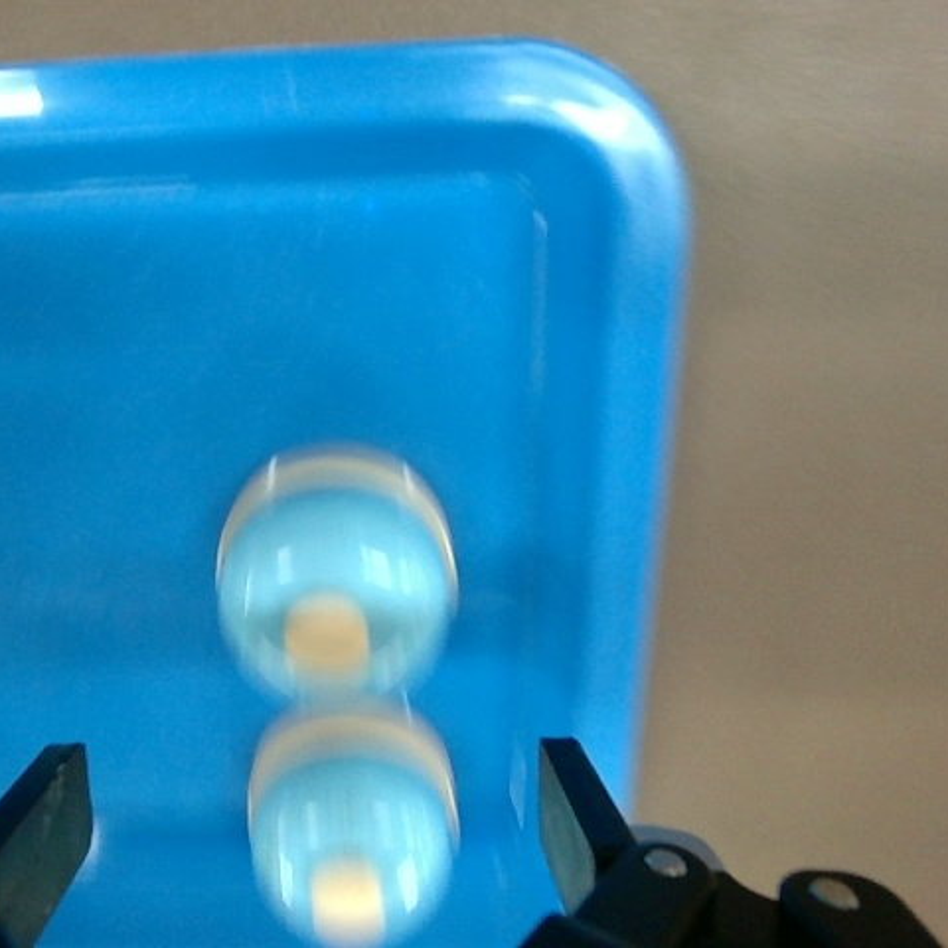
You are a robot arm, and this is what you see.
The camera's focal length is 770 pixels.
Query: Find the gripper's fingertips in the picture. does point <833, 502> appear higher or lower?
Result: higher
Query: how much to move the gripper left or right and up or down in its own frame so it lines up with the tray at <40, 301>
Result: 0.071 meters to the left / 0.100 meters up
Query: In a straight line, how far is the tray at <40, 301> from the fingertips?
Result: 0.129 meters
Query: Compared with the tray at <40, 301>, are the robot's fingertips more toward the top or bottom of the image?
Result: bottom
